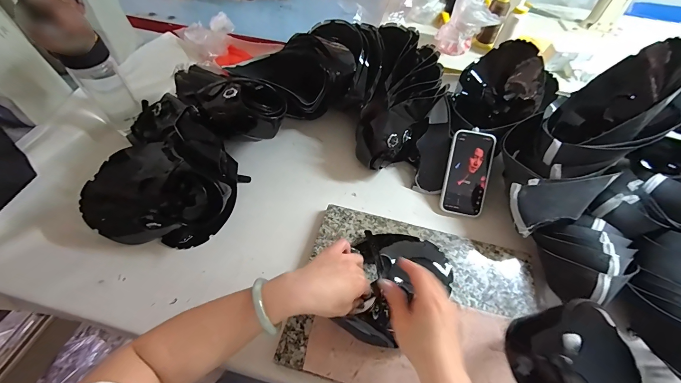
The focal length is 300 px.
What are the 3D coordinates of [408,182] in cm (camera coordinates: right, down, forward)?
(14.7, -2.0, 65.0)

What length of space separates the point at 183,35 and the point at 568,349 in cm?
113.1

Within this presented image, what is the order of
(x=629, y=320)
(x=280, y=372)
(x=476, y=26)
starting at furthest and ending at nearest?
1. (x=476, y=26)
2. (x=629, y=320)
3. (x=280, y=372)

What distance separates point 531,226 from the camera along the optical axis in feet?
1.620

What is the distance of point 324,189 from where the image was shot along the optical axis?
63.9 cm

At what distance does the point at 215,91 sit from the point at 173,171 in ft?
0.575

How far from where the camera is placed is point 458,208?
601mm

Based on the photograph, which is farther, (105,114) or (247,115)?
(105,114)

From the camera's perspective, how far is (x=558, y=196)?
1.552ft

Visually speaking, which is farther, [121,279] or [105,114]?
[105,114]

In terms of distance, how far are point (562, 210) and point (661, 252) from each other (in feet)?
0.549

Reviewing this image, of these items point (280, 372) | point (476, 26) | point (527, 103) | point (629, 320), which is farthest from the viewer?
point (476, 26)

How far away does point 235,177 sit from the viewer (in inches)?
23.24

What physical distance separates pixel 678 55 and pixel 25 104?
3.857ft

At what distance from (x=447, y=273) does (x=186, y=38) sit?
915mm

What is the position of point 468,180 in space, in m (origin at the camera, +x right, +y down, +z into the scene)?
(0.255, -0.021, 0.597)

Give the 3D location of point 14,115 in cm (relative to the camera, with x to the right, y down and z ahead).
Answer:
(-64.4, -15.0, 58.9)

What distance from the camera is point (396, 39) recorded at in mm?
641

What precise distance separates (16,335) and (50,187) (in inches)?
32.80

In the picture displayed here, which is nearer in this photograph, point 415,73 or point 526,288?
point 526,288

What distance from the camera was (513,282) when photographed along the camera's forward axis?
0.506 meters

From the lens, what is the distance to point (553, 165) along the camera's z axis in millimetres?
504

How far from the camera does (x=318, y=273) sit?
36.4 cm
